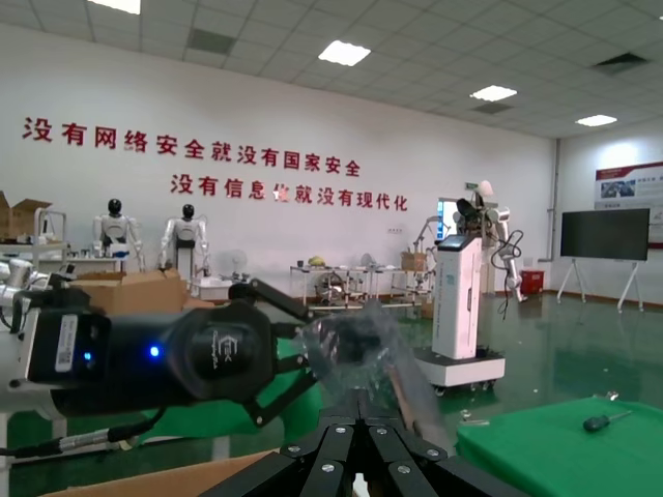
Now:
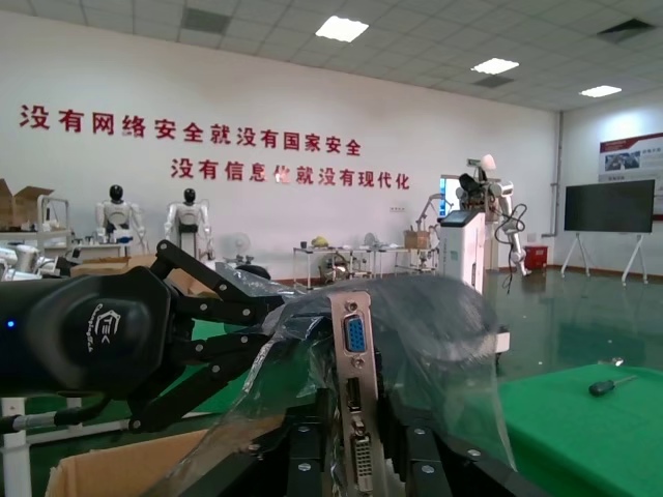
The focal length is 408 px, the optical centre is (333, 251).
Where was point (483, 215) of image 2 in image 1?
[479, 241]
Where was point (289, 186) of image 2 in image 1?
[288, 205]
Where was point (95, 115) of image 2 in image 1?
[98, 129]
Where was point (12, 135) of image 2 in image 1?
[14, 146]
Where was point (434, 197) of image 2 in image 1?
[432, 219]
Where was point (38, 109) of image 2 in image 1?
[42, 122]
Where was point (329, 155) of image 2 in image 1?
[329, 175]
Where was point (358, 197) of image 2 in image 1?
[356, 217]
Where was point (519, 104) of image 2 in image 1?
[517, 130]
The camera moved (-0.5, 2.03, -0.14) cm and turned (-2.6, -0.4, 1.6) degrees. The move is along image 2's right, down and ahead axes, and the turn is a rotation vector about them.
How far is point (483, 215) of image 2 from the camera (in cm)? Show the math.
Same point in image 1: (479, 241)
Lens distortion: small
Without the rotation = (479, 241) rotated by (2.6, 0.4, -1.6) degrees = (482, 218)
Shift in y = 218 - 215 = 3 px, too small to triangulate
Depth by eye ~ 314.8 cm
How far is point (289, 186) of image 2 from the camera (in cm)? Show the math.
Same point in image 1: (288, 205)
Lens distortion: small
Without the rotation = (288, 205) rotated by (2.6, 0.4, -1.6) degrees = (289, 187)
Shift in y = 187 - 186 = 1 px, too small to triangulate
Depth by eye ~ 718.5 cm
